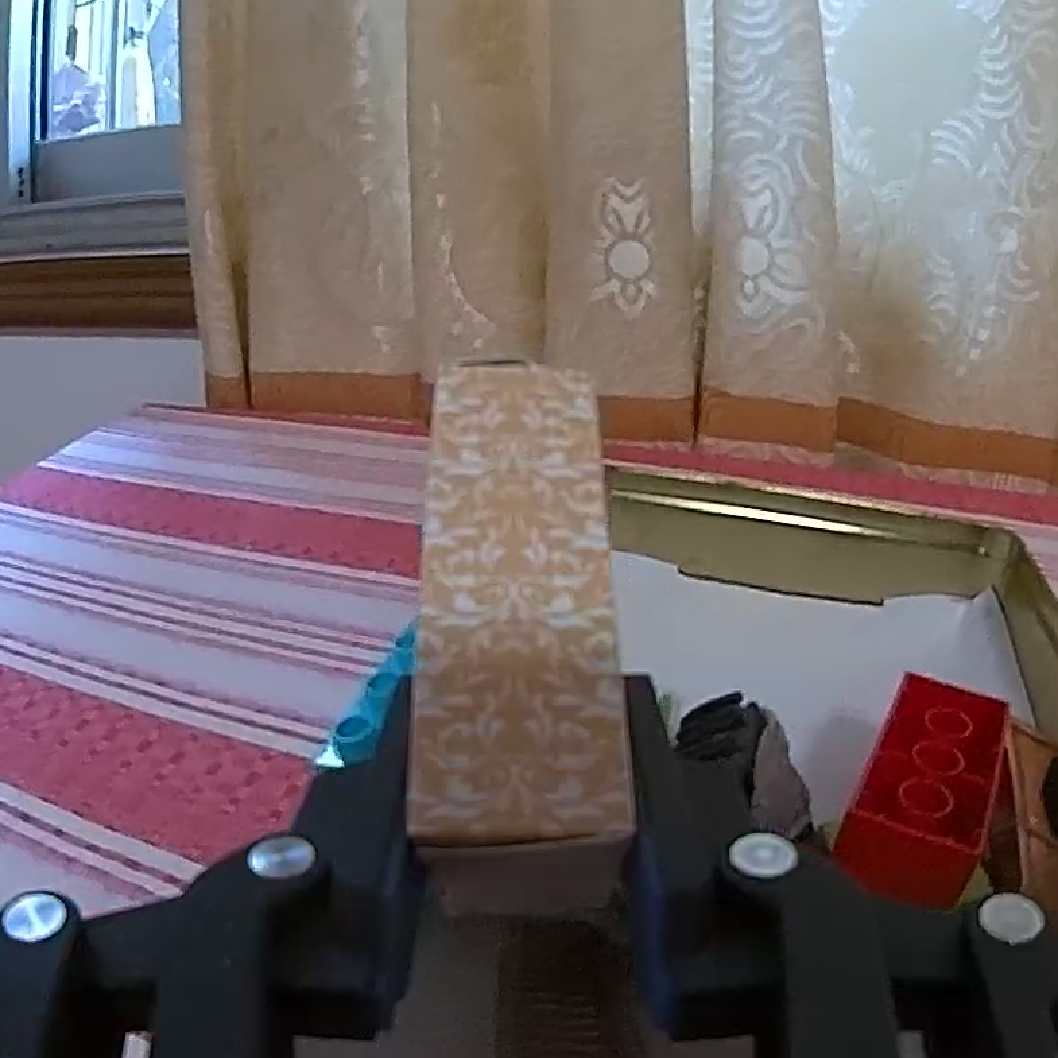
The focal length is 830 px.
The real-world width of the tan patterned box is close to 2.4 centimeters.
